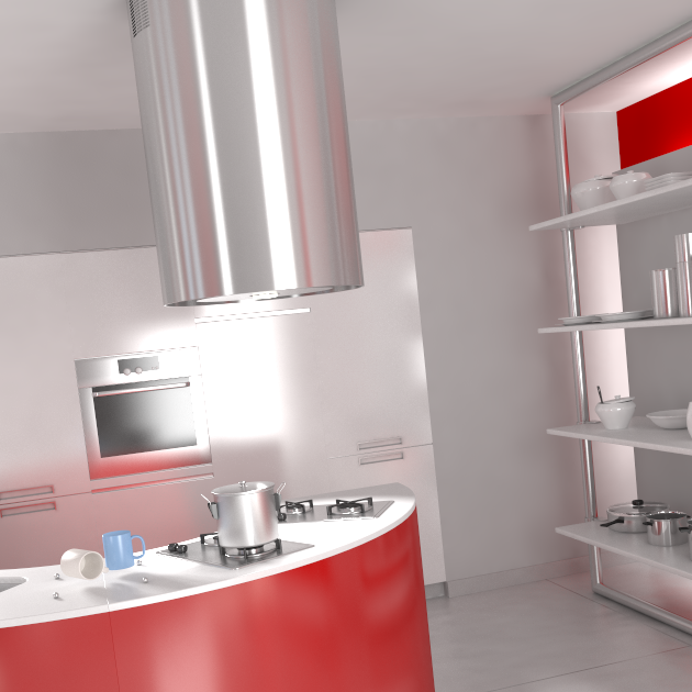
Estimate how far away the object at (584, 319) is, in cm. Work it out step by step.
Edges: (562, 322), (601, 317)
Physical span ≈ 19.6 cm
Span in the image = √((601 − 562)² + (322 − 317)²) = 39 px
Focal length ≈ 970 px
Distance from the camera = focal length × physical span / span in the image = 970 × 19.6 / 39 = 487.5 cm
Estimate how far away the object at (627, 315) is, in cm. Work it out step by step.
Edges: (599, 318), (653, 314)
Physical span ≈ 24.5 cm
Span in the image = √((653 − 599)² + (318 − 314)²) = 54 px
Distance from the camera = focal length × physical span / span in the image = 970 × 24.5 / 54 = 440.1 cm
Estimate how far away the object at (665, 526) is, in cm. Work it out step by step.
Edges: (646, 528), (689, 528)
Physical span ≈ 19.3 cm
Span in the image = 689 − 646 = 43 px
Distance from the camera = focal length × physical span / span in the image = 970 × 19.3 / 43 = 435.4 cm
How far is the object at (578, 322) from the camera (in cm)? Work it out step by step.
Edges: (562, 323), (600, 318)
Physical span ≈ 18.8 cm
Span in the image = √((600 − 562)² + (323 − 318)²) = 38 px
Distance from the camera = focal length × physical span / span in the image = 970 × 18.8 / 38 = 479.9 cm
